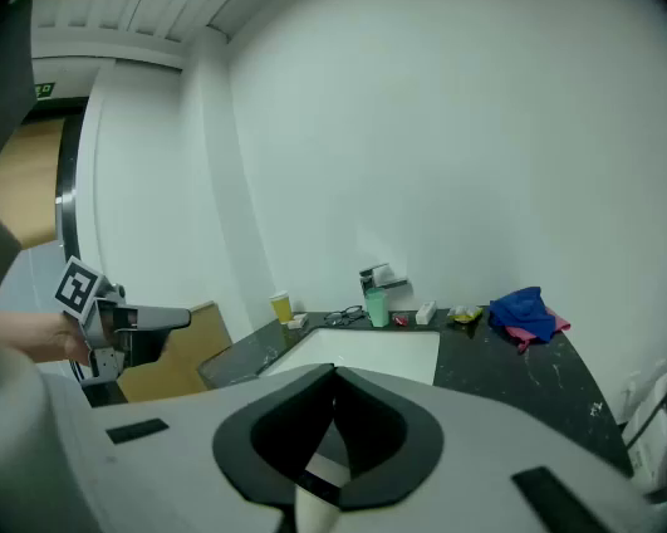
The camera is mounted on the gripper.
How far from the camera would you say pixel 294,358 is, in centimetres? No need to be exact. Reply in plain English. In this image, the depth of pixel 294,358 is roughly 52cm.
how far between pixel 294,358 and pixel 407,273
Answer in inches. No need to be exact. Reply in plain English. Taking depth into account, pixel 294,358 and pixel 407,273 are 17in apart.
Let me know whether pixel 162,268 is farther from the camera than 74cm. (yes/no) yes
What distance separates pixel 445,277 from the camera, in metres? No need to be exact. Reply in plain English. From where the picture was taken, pixel 445,277 is about 0.53m away.
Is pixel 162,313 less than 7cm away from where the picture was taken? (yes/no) no
